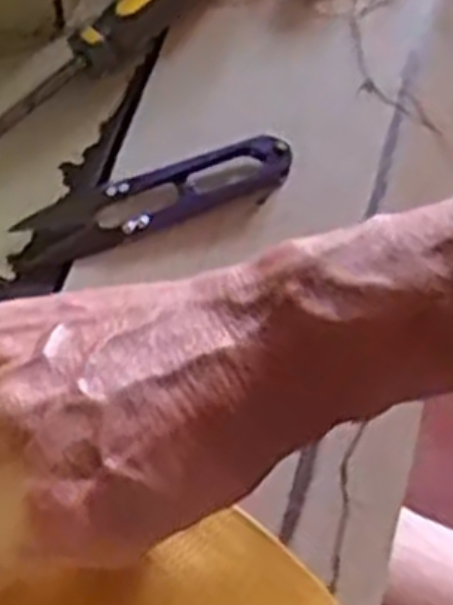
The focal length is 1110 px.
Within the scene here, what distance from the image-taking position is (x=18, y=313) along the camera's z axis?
304mm

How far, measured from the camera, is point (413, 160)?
1.374 feet

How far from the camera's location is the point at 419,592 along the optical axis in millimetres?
508

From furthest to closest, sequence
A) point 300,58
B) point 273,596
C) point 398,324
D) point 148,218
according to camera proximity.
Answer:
point 300,58 → point 148,218 → point 273,596 → point 398,324

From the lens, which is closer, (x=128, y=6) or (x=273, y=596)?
(x=273, y=596)

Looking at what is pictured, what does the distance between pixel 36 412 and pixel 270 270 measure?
3.00 inches

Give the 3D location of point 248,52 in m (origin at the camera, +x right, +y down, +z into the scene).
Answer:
(0.008, -0.098, 0.435)

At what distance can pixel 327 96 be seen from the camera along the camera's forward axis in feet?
1.393

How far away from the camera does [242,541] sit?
330mm

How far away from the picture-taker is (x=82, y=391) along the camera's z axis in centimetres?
28.0

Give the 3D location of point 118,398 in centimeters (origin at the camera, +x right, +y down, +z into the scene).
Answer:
(-2.7, 2.4, 28.0)

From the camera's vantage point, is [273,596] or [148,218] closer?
[273,596]

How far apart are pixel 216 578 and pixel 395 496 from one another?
0.292 ft

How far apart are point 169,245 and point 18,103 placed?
0.081 metres

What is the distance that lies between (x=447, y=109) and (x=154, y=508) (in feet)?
0.760

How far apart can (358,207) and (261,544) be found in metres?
0.132

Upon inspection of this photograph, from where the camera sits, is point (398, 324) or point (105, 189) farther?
point (105, 189)

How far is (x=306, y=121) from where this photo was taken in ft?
1.350

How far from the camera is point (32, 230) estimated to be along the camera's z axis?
38.4cm

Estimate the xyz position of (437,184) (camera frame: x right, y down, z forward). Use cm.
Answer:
(7.8, -4.5, 42.4)

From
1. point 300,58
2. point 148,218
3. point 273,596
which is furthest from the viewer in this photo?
point 300,58

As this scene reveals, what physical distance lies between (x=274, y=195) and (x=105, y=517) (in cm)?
16.3

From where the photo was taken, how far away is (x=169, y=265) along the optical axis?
1.252 ft
